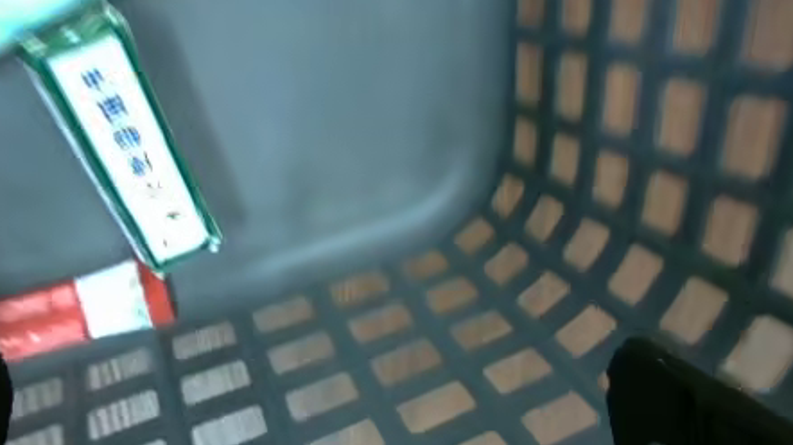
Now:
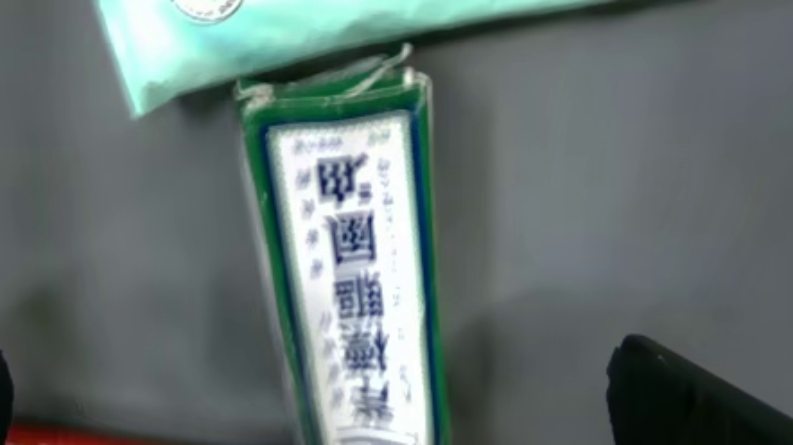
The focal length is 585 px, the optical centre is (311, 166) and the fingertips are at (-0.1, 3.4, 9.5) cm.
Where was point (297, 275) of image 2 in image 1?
[91, 136]
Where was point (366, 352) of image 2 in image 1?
[141, 166]
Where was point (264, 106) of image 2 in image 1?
[40, 49]
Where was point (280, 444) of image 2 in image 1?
[117, 257]
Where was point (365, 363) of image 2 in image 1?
[142, 172]
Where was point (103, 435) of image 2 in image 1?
[1, 294]
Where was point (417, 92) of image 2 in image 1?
[117, 22]
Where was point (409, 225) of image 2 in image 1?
[140, 91]
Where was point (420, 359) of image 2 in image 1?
[171, 160]
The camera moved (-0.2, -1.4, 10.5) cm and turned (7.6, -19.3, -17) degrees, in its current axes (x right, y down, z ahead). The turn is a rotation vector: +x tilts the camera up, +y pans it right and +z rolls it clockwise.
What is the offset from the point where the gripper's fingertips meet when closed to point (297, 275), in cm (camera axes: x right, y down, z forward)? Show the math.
Match in image 1: (91, 136)
Lens distortion: small
Without the rotation = (91, 136) rotated by (-7.6, 19.3, 17) degrees = (301, 182)
Parallax in y = 182 - 275 = -93 px
Pixels from centre = 182 - 166 = 16 px
Depth = (focal length · move down - pixels from centre · move ahead) / parallax = (585 · (-1.4) - 16 · 10.5) / (-93) = (-819 - 168) / (-93) = -987 / (-93) = 10.6 cm
Right of the camera = (x - centre x) · depth / focal length = (297 - 311) · 10.6 / 585 = -0.3 cm
Down from the camera = (y - centre y) · depth / focal length = (275 - 166) · 10.6 / 585 = 2.0 cm
Offset = (right, down, depth) - fingertips = (-0.3, 2.0, 10.6) - (-0.1, 3.4, 9.5) = (-0.2, -1.4, 1.1) cm
Between the fingers? no
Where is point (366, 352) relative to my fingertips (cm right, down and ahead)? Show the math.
Match in image 1: (141, 166)
Lens distortion: small
Without the rotation = (141, 166) rotated by (-7.6, 19.3, 17) degrees = (336, 223)
Parallax in y = 223 - 352 = -129 px
Pixels from centre = 223 - 166 = 57 px
Depth = (focal length · move down - pixels from centre · move ahead) / parallax = (585 · (-1.4) - 57 · 10.5) / (-129) = (-819 - 598.5) / (-129) = -1417.5 / (-129) = 11.0 cm
Right of the camera = (x - centre x) · depth / focal length = (366 - 311) · 11.0 / 585 = 1.0 cm
Down from the camera = (y - centre y) · depth / focal length = (352 - 166) · 11.0 / 585 = 3.5 cm
Offset = (right, down, depth) - fingertips = (1.0, 3.5, 11.0) - (-0.1, 3.4, 9.5) = (1.1, 0.1, 1.5) cm
Between the fingers? maybe
